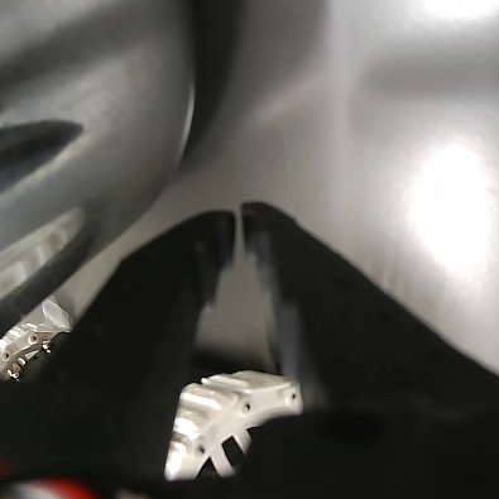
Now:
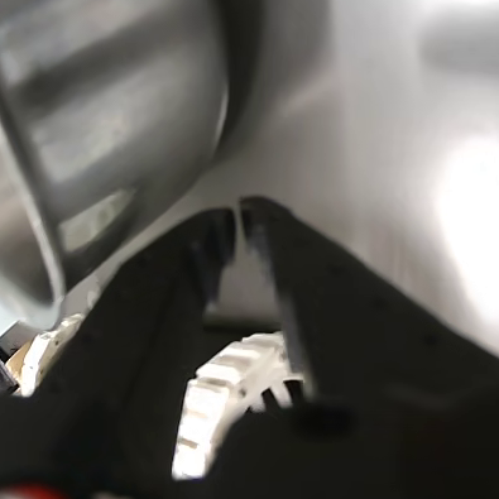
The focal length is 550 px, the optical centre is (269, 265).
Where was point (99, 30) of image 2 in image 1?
[39, 20]
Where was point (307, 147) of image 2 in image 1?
[288, 161]
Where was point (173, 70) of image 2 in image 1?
[132, 69]
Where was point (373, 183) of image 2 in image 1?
[366, 208]
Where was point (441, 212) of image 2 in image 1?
[446, 245]
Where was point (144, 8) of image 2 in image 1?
out of view
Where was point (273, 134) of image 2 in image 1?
[248, 144]
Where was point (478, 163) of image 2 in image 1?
[496, 192]
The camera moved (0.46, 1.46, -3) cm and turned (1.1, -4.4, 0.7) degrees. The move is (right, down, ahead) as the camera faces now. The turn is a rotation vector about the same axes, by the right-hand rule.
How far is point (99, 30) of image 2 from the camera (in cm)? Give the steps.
Match in image 1: (39, 20)
Lens distortion: too large to triangulate
Depth: about 13.1 cm
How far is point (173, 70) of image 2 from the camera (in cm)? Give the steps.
Match in image 1: (132, 69)
Lens distortion: too large to triangulate
Depth: about 15.9 cm
